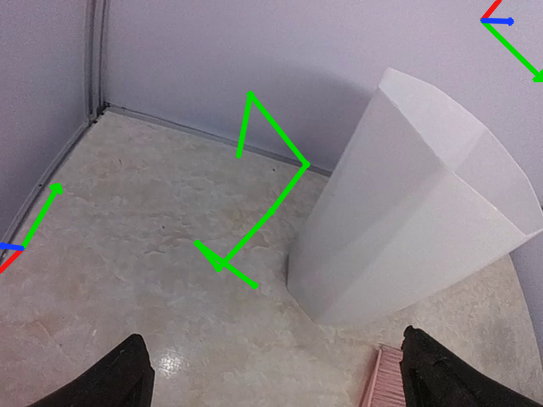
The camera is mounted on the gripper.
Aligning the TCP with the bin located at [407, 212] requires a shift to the right.
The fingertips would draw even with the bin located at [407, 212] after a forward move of 11.8 cm.
